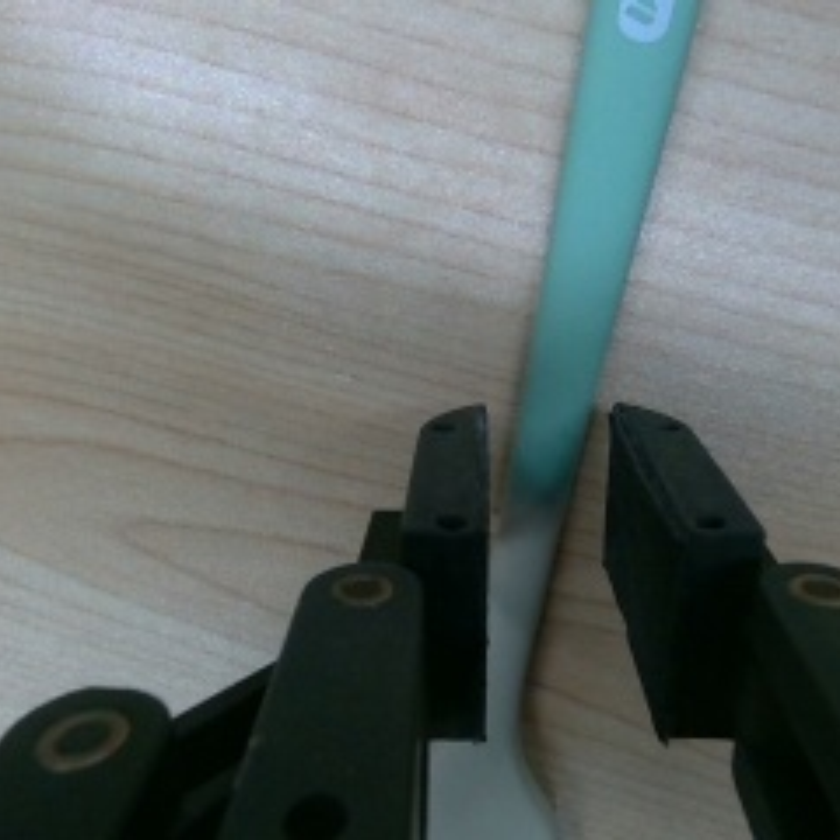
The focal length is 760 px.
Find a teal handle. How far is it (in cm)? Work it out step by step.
Position in the image: (572, 362)
Edges: (553, 238), (631, 258)
Apparent span = √((631 - 553)² + (258 - 238)²) = 81 px
True span ≈ 1.1 cm
Distance from the camera = focal length · true span / apparent span = 760 · 1.1 / 81 = 10.3 cm
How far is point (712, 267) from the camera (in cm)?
11.2
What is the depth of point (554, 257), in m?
0.109
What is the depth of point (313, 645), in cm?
6.2
